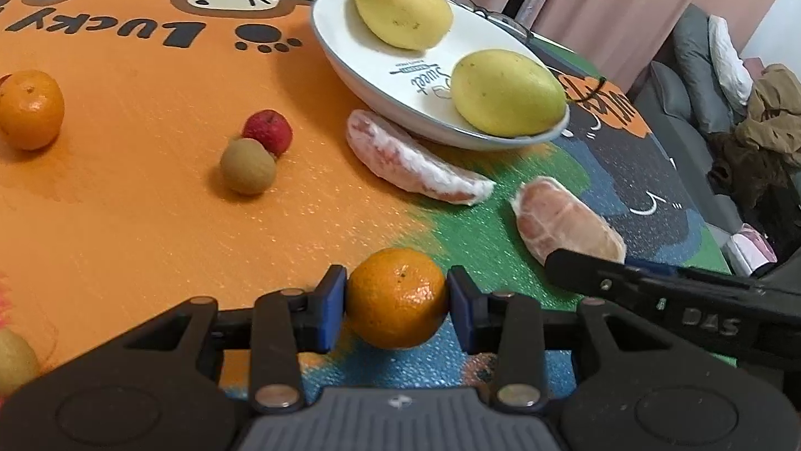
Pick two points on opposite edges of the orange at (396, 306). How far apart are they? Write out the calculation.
Real span ≈ 3.5 cm
Opposite edges: (394, 349), (399, 247)
Span in the image = √((399 − 394)² + (349 − 247)²) = 102 px
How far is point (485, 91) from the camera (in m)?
0.254
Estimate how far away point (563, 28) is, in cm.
162.5
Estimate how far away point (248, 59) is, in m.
0.269
